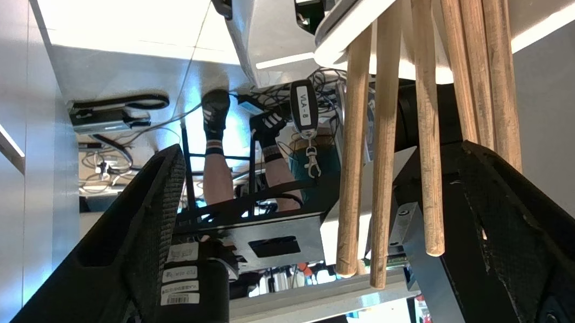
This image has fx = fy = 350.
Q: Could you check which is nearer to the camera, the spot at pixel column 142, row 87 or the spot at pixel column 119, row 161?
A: spot at pixel column 142, row 87
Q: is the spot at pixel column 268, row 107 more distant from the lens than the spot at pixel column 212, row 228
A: yes
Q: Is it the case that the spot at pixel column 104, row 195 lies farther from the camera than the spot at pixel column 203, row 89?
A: yes
